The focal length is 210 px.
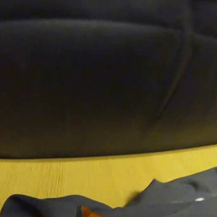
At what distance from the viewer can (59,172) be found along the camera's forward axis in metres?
0.322

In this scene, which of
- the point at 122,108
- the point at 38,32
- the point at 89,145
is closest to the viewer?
the point at 38,32

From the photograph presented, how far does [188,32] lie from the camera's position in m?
0.226

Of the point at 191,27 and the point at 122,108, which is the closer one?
the point at 191,27

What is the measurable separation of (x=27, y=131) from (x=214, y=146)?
39.4 cm

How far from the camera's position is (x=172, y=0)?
19.7cm

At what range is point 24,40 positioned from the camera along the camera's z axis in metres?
0.198

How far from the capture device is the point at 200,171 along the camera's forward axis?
0.339m

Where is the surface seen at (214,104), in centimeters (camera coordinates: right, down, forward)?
(18.2, -1.0, 31.4)

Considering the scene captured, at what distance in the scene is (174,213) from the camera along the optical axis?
0.191 m

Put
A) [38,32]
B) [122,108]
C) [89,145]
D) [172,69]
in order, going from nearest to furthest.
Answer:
[38,32] → [172,69] → [122,108] → [89,145]

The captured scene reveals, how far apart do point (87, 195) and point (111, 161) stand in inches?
3.80

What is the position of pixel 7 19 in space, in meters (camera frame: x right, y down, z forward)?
(-0.101, -0.110, 0.177)

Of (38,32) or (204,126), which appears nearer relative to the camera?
(38,32)

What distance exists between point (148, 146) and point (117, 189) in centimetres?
11.1

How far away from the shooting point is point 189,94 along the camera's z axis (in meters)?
0.292

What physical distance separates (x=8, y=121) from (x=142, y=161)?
249 millimetres

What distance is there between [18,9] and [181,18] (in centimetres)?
18.4

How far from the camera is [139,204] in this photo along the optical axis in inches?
9.76

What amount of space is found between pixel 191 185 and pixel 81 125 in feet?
0.716

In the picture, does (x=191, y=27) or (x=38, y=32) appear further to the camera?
(x=191, y=27)

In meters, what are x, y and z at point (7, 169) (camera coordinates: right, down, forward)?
(-0.176, 0.123, 0.312)

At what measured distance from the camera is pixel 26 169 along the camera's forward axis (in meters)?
0.319
